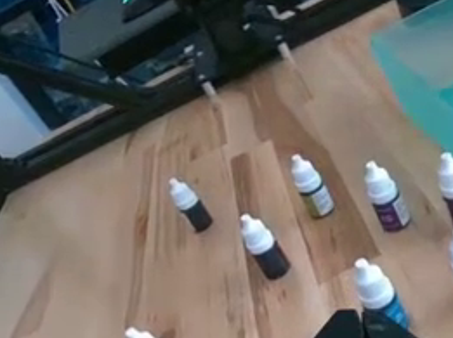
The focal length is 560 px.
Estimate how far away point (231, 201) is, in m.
0.48
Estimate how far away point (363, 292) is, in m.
0.28
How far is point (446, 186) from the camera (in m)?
0.32
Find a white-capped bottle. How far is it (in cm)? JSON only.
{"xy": [308, 179], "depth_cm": 39.5}
